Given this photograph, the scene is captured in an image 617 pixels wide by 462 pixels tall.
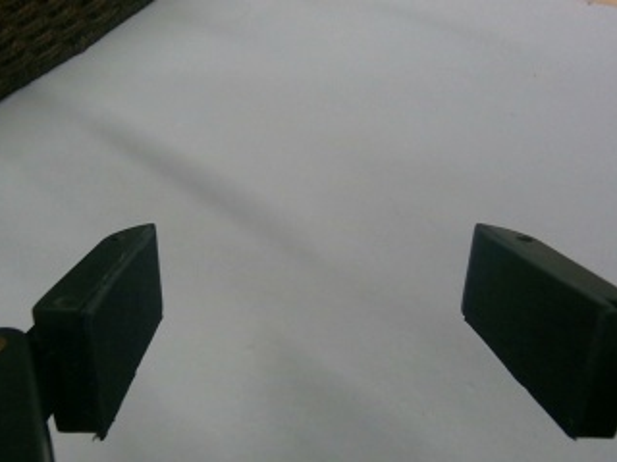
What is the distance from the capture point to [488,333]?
0.10 meters

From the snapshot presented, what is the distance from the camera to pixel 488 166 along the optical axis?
0.24 metres

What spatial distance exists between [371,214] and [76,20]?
0.29 metres

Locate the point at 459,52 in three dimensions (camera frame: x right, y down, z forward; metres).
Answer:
(0.101, -0.119, 0.289)

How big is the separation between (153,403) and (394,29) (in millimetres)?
288

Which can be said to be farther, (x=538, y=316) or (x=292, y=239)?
(x=292, y=239)

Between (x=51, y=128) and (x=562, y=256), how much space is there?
317 mm

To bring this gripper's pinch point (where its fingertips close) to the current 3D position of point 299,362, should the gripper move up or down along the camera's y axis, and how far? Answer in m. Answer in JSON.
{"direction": "down", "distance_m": 0.052}

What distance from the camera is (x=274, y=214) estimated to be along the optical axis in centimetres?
23.0

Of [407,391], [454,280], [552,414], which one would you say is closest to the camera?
[552,414]

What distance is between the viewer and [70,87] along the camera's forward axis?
308mm

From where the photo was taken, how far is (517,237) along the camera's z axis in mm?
94

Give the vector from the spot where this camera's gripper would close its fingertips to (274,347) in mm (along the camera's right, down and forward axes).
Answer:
(-15, 47, 79)

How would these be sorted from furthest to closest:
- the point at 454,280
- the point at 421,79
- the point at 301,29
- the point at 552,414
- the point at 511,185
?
the point at 301,29
the point at 421,79
the point at 511,185
the point at 454,280
the point at 552,414

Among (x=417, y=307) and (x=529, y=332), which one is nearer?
(x=529, y=332)

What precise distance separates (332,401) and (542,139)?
0.18m

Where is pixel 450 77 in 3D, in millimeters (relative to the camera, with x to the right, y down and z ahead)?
(90, -98, 276)

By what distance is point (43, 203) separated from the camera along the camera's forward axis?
24.8 cm

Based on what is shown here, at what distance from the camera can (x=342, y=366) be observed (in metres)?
0.18

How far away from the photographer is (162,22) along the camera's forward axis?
34.4 cm

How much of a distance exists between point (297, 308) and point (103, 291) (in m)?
0.14

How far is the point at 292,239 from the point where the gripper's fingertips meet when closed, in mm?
108

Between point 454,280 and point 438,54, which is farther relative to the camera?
point 438,54

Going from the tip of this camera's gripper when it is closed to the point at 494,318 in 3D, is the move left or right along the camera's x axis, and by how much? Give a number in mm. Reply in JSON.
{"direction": "right", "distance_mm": 41}

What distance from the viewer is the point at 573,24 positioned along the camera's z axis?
11.55 inches

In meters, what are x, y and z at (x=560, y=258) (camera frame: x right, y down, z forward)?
(0.048, 0.005, 0.085)

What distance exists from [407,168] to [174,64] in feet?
0.64
